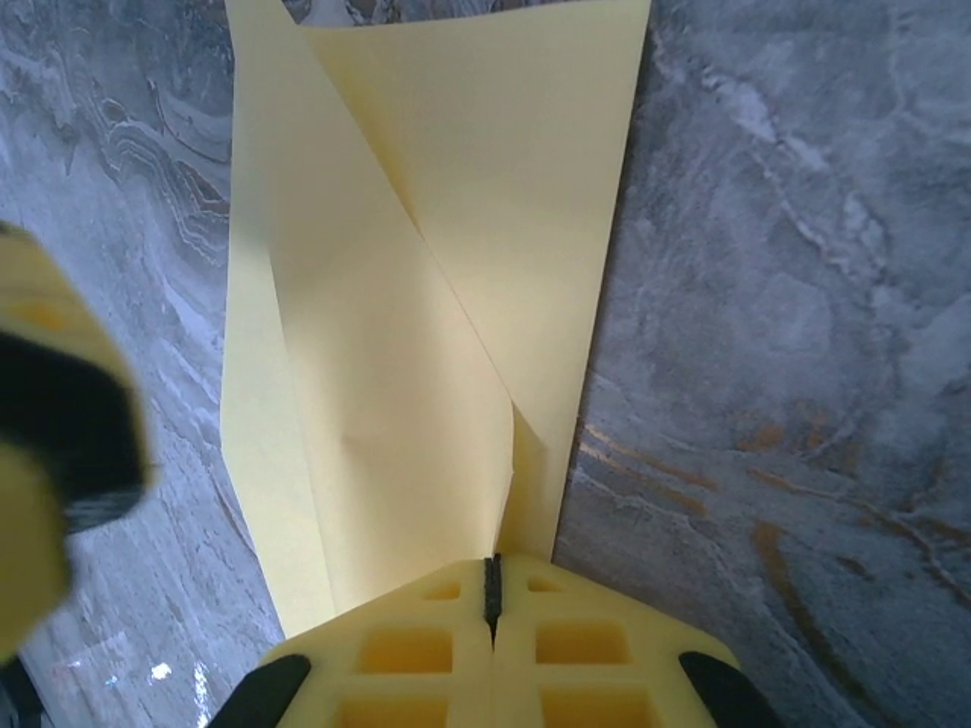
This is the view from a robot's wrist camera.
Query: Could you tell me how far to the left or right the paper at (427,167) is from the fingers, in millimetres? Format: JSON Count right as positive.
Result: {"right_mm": -11}
